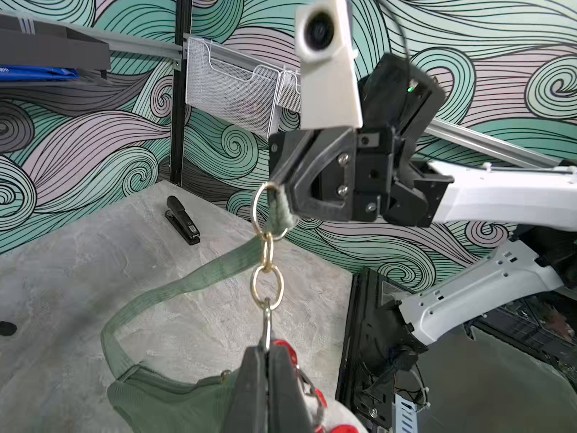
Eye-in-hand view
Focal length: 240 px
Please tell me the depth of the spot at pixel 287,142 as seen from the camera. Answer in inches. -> Approximately 7.1 in.
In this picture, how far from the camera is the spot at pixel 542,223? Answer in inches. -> That's 12.7 in.
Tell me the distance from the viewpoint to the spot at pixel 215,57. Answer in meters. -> Roughly 0.627 m from the viewpoint.
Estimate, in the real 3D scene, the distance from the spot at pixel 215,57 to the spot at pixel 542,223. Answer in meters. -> Best guess: 0.705 m.
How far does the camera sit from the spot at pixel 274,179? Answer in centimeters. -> Close to 14.6 cm.
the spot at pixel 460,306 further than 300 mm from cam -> yes
